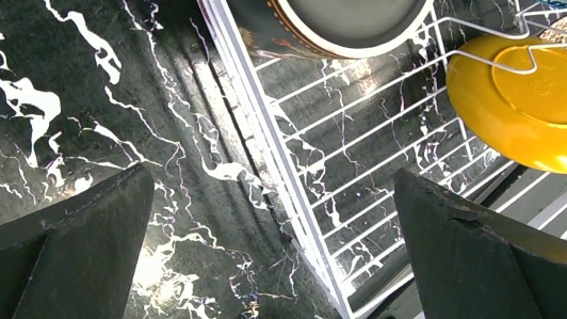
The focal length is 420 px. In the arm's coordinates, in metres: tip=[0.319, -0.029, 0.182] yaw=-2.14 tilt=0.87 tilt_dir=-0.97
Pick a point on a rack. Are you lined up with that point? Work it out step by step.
Rack: at (339, 214)
Going straight down, the gripper lands at: (179, 131)
Error right in the picture ≈ 0.143 m
Error up in the picture ≈ -0.081 m
Picture right, in the arm's axes = (cos(yaw), sin(yaw)) = (cos(-2.14), sin(-2.14)) = (-0.539, -0.842)
Picture up, in the arm's axes = (-sin(yaw), cos(yaw)) = (0.842, -0.539)
Move = error right × picture right + error up × picture up = 0.143 × (-0.539, -0.842) + (-0.081) × (0.842, -0.539) = (-0.145, -0.077) m
Target = tip + move = (0.319, -0.029) + (-0.145, -0.077) = (0.174, -0.106) m
Distance to move = √((-0.145)² + (-0.077)²) = 0.164 m
Lined up (within 0.02 m)? 0.164 ≥ 0.02, so no
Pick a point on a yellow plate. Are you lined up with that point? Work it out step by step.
Yellow plate: at (552, 118)
Going straight down, the gripper lands at: (179, 131)
Error right in the picture ≈ 0.269 m
Error up in the picture ≈ 0.010 m
Picture right, in the arm's axes = (cos(yaw), sin(yaw)) = (cos(-2.14), sin(-2.14)) = (-0.539, -0.842)
Picture up, in the arm's axes = (-sin(yaw), cos(yaw)) = (0.842, -0.539)
Move = error right × picture right + error up × picture up = 0.269 × (-0.539, -0.842) + 0.010 × (0.842, -0.539) = (-0.137, -0.232) m
Target = tip + move = (0.319, -0.029) + (-0.137, -0.232) = (0.182, -0.261) m
Distance to move = √((-0.137)² + (-0.232)²) = 0.269 m
Lined up (within 0.02 m)? 0.269 ≥ 0.02, so no
